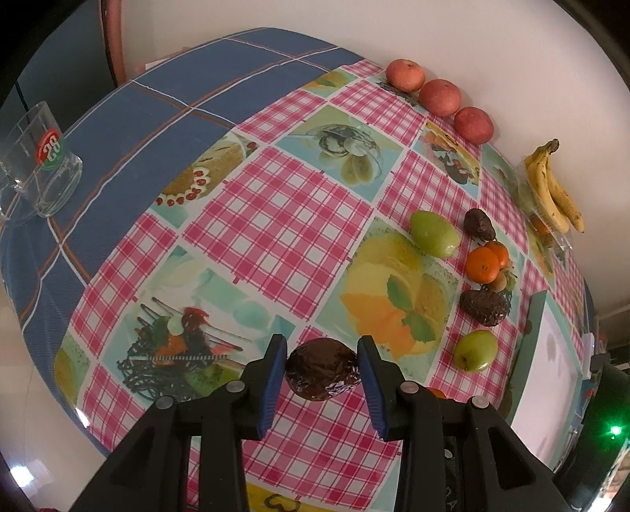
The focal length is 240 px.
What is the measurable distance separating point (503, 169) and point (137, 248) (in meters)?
0.592

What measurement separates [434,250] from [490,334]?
98 mm

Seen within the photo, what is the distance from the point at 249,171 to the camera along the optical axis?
0.203 m

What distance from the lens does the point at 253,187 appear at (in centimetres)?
19.9

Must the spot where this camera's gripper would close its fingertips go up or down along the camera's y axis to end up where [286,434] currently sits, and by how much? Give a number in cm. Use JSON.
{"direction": "down", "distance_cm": 7.7}

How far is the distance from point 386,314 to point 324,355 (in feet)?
0.333

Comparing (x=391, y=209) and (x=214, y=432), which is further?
(x=391, y=209)

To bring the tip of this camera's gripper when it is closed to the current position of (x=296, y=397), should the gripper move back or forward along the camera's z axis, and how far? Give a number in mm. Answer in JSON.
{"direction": "forward", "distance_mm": 27}

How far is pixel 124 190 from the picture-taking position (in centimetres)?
16.7

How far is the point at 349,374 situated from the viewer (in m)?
0.111

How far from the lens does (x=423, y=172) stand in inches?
10.28

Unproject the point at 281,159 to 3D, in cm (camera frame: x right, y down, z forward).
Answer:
(-3.7, -11.5, 21.4)

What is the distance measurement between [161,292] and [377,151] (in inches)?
10.38

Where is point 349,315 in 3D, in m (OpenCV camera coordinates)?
(0.024, 0.030, 0.188)

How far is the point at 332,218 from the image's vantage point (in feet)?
0.686

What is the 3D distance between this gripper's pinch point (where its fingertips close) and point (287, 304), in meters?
0.055

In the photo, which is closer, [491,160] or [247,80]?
[247,80]

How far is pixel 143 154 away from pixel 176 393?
234 mm

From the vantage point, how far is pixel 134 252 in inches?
6.13

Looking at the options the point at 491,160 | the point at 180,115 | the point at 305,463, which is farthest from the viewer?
the point at 491,160

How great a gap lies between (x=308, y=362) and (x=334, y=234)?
12.5 cm

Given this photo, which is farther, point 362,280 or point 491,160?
point 491,160

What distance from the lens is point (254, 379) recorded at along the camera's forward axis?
8.0 centimetres

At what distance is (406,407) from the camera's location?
0.219 feet

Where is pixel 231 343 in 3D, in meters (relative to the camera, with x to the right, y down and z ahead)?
(-0.062, 0.047, 0.158)

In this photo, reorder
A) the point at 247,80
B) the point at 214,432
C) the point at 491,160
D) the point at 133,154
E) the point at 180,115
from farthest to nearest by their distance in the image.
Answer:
the point at 491,160 > the point at 247,80 > the point at 180,115 > the point at 133,154 > the point at 214,432

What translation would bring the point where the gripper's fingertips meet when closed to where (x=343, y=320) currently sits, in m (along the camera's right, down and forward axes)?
(0.019, -0.001, 0.055)
